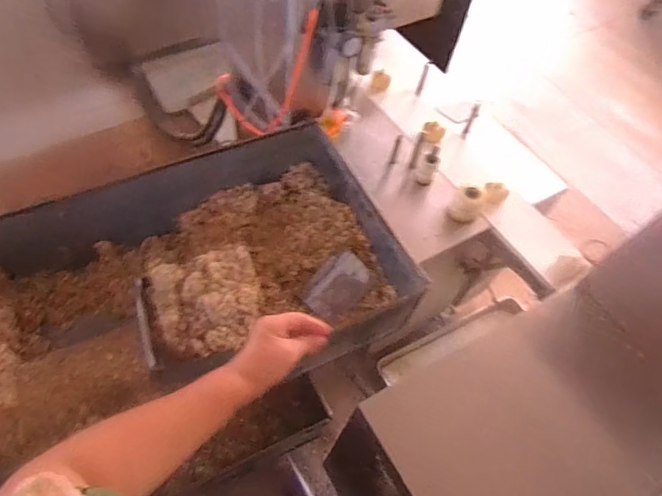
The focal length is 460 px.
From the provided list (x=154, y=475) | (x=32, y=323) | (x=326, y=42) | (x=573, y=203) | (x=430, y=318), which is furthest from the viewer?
(x=573, y=203)

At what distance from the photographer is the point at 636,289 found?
2.313 feet

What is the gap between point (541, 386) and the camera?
0.86 metres

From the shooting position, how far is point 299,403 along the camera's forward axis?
3.110 ft

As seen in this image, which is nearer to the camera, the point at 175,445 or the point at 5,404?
the point at 175,445

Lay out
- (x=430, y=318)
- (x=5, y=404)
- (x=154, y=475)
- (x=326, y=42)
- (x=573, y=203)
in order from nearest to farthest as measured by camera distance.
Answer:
(x=154, y=475) → (x=5, y=404) → (x=326, y=42) → (x=430, y=318) → (x=573, y=203)

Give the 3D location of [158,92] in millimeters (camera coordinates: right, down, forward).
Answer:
(-890, -792, 2299)

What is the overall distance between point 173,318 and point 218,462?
0.30 m

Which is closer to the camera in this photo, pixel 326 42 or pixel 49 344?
pixel 49 344

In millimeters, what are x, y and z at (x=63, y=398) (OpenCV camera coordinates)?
(-443, 249, 708)

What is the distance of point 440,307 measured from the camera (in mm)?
1665

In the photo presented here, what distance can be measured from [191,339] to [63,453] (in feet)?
1.21

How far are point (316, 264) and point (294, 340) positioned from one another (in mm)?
379

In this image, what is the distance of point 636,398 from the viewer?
0.73 metres

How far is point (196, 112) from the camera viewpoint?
2398 millimetres

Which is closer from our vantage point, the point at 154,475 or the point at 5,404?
the point at 154,475

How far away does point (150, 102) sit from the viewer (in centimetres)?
234.9

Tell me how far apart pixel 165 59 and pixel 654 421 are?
7.657 feet

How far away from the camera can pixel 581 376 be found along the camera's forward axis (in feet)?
2.66

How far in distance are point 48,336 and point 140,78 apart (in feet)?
6.09

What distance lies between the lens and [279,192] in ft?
3.33

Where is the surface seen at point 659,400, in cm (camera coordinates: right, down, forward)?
(48.2, 22.8, 70.4)

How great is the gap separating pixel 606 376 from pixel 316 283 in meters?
0.51
